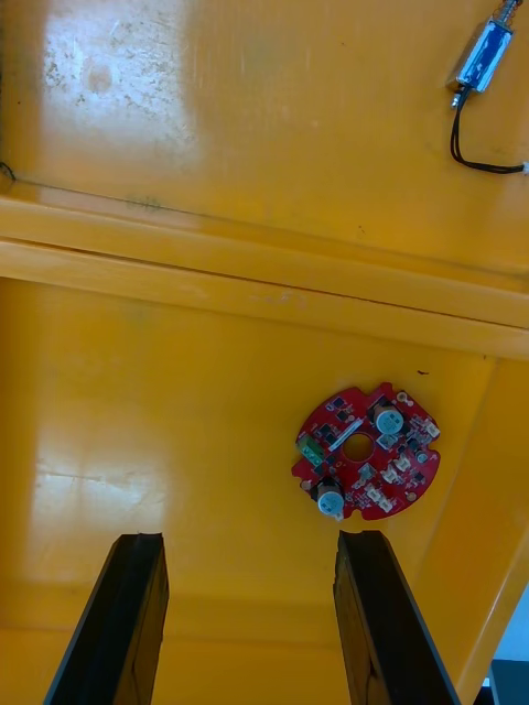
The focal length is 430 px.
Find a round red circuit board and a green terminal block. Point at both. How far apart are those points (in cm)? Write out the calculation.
Round red circuit board: pixel (399, 461), depth ≈ 27.4 cm
Green terminal block: pixel (313, 452), depth ≈ 26.2 cm
Gap across the image ≈ 5.7 cm
Depth gap = 27.4 - 26.2 = 1.2 cm
Total distance = √(gap across the image² + depth gap²) = √(5.7² + 1.2²) = 5.8 cm
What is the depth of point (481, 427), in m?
0.282
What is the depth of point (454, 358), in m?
0.270
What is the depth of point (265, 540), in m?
0.303
